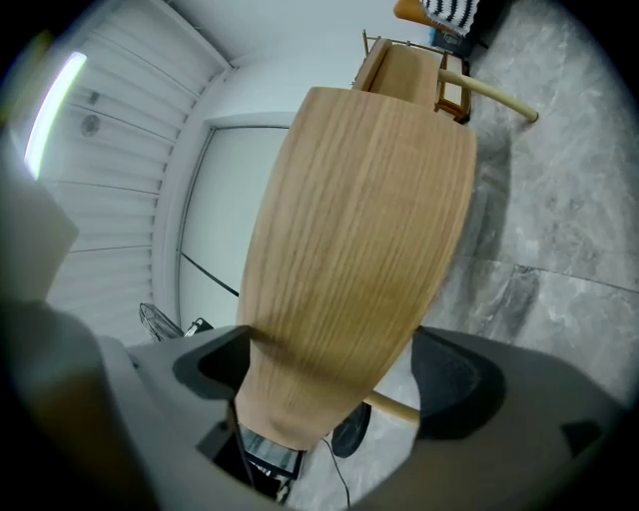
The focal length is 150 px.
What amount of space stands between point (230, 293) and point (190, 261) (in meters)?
0.82

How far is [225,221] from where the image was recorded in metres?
1.39

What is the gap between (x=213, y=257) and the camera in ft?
4.83

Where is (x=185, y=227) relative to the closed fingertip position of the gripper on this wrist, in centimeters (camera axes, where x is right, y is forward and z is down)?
(-185.1, 147.5, -43.7)

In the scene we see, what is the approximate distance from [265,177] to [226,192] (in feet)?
1.67

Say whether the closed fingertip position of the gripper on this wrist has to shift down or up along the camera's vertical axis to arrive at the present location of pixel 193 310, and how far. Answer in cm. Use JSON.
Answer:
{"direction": "down", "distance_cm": 73.7}

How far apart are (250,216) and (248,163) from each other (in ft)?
1.84

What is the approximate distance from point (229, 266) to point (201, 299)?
0.79m

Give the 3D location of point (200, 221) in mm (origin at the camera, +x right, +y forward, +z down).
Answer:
(-1489, 1492, -417)

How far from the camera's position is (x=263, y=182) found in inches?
49.54

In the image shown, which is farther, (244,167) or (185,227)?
(185,227)

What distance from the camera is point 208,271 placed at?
4.966ft

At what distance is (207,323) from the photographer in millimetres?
761

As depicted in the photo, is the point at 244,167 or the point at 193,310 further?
the point at 193,310

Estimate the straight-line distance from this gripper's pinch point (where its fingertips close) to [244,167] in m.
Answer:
1.72

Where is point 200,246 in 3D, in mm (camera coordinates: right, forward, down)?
(-1493, 1518, -117)

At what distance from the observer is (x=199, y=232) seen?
1508 mm

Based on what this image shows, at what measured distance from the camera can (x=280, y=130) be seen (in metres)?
1.19

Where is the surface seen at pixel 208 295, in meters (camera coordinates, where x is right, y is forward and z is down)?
(-1.427, 1.559, 0.494)

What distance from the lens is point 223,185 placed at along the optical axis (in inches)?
54.04

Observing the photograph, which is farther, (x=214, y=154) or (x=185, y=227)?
(x=185, y=227)

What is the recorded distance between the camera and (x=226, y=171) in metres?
1.35

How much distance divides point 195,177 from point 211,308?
1.71 meters

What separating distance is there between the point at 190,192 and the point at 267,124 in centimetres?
131.0
